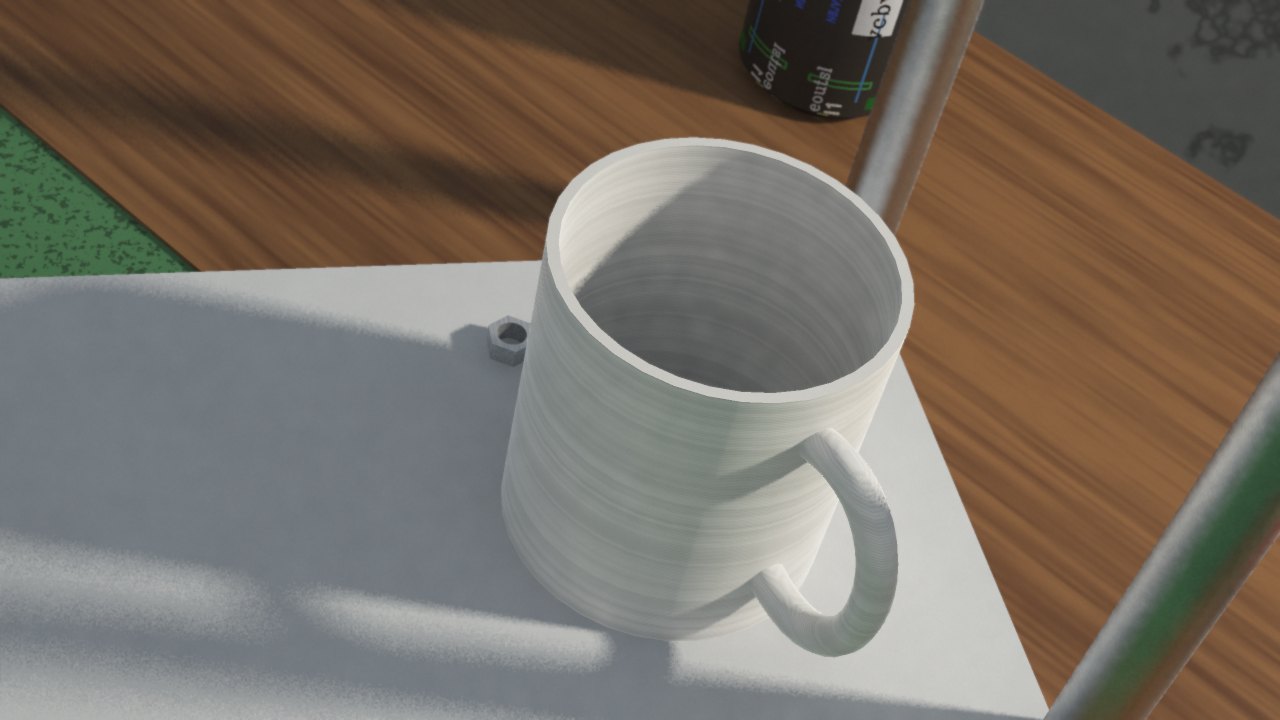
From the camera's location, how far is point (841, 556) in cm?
48.8

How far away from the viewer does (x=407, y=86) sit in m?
0.613

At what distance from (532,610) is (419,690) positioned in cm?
3.8

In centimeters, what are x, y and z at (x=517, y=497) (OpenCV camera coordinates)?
(-3.2, 3.6, 46.0)

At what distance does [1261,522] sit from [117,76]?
1.315 feet

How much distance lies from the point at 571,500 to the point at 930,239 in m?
0.221

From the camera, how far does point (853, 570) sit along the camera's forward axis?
48.5 cm

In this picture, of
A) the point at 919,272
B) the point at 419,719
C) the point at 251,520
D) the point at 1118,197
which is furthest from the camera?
the point at 1118,197

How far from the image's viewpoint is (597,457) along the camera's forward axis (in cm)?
41.8

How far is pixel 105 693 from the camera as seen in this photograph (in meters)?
0.421

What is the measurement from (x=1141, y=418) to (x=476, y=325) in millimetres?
216

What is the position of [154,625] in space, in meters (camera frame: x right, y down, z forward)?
(-0.121, 0.066, 0.436)

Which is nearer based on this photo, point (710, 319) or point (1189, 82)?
point (710, 319)

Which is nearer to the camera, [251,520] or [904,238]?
[251,520]

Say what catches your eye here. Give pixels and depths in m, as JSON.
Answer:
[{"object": "mug", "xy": [684, 461], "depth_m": 0.406}]

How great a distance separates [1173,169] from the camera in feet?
2.153

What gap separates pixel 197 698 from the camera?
0.424 metres

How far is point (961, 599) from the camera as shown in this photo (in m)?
0.485
